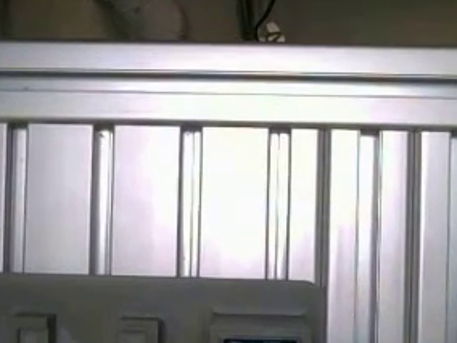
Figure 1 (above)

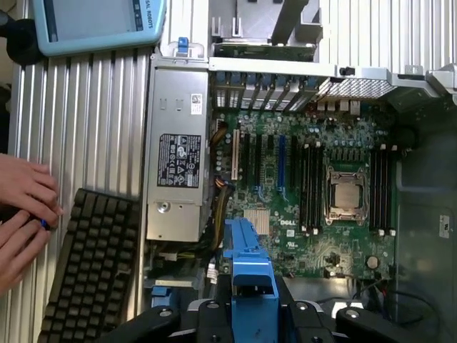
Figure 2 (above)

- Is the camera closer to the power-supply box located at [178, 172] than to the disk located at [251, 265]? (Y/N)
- N.
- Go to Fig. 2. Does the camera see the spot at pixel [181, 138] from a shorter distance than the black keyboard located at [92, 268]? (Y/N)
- Y.
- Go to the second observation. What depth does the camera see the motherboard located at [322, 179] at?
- 49.4cm.
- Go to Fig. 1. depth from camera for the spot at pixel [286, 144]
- 28.3cm.
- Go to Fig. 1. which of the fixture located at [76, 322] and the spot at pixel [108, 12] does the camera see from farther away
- The spot at pixel [108, 12].
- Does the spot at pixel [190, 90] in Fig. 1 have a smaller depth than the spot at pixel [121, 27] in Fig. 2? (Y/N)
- Y.
